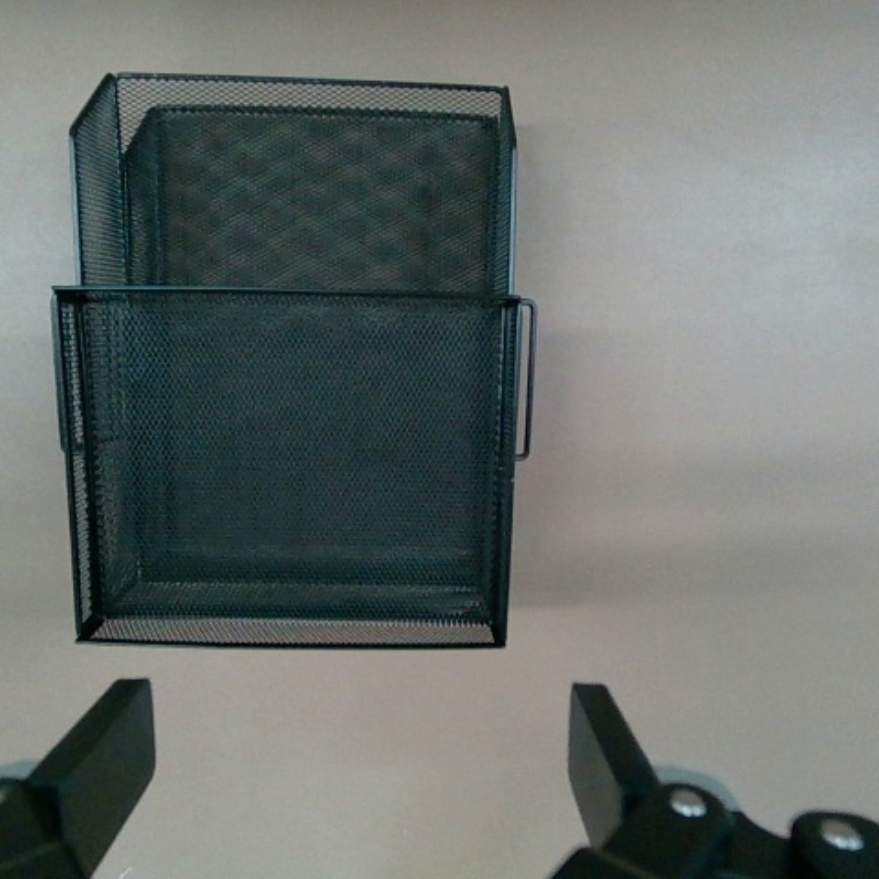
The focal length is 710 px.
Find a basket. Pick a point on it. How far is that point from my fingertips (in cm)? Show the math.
Where the fingertips would meet: pixel (368, 700), depth ~ 16.4 cm
Basket: pixel (290, 334), depth ~ 51.6 cm
Forward = object depth - fingertip depth = 51.6 - 16.4 = 35.2 cm
Right of the fingertips ~ -8.0 cm
Down from the fingertips ~ -13.8 cm
Straight-line distance = sqrt(forward**2 + right**2 + down**2) = sqrt(35.2**2 + (-8.0)**2 + (-13.8)**2) = 38.6 cm
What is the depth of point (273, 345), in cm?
51.7
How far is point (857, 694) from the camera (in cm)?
57.7
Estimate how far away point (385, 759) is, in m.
0.578
